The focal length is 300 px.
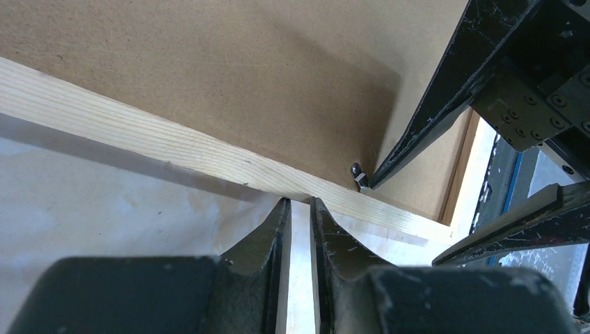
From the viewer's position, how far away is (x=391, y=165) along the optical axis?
0.548ft

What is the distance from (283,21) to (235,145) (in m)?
0.06

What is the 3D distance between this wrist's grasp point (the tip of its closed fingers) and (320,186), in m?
0.01

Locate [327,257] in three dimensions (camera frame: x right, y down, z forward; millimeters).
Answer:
(7, 24, 79)

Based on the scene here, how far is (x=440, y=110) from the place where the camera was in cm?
14.0

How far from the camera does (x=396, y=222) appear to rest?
0.19 metres

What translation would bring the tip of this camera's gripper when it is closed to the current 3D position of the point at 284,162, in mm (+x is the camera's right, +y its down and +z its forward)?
(-8, -22, 1)

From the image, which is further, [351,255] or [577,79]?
[577,79]

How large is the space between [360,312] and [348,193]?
125mm

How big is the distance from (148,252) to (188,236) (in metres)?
0.02

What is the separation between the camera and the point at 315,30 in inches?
6.01

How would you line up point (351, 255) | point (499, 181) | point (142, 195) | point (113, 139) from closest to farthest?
point (351, 255) < point (113, 139) < point (142, 195) < point (499, 181)

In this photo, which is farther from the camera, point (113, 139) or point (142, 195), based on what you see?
point (142, 195)

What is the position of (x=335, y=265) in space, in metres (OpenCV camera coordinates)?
(0.008, 0.023, 0.069)

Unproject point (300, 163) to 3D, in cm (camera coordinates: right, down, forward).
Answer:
(0.0, -0.2, 15.6)

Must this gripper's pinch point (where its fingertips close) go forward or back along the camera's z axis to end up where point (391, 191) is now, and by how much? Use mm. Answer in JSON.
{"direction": "forward", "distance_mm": 55}

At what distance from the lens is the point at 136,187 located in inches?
4.71

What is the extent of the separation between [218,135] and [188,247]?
0.05 meters

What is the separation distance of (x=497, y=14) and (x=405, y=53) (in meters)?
0.09

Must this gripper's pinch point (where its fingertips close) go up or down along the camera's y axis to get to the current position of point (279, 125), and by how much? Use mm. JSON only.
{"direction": "up", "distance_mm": 39}

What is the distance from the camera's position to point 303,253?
0.582ft

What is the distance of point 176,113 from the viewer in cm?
11.9

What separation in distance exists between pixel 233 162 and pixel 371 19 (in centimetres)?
12.0

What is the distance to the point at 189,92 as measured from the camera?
12.1cm

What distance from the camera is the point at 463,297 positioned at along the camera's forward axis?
0.101 feet

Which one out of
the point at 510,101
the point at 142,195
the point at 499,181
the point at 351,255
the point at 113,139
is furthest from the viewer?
the point at 499,181

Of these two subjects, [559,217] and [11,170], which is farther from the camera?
[559,217]
